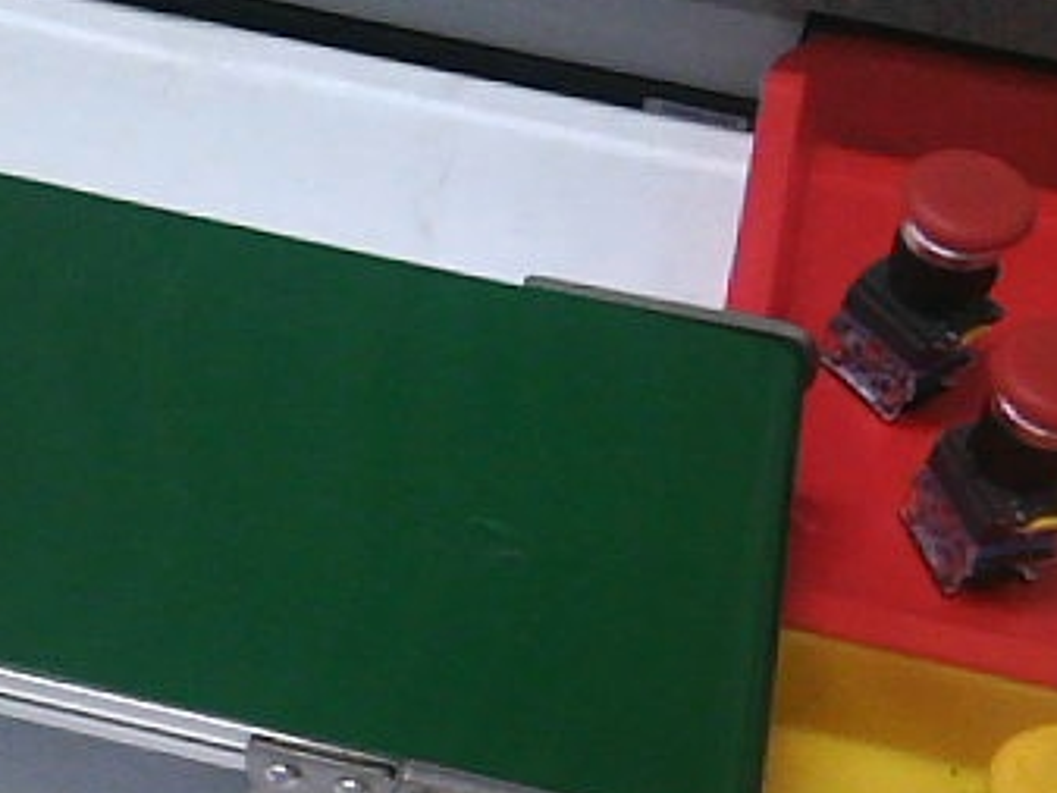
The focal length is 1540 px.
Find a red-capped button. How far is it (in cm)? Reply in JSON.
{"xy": [970, 205], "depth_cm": 42.6}
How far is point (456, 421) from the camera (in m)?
0.385
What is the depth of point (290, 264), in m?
0.411
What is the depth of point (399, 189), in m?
0.531
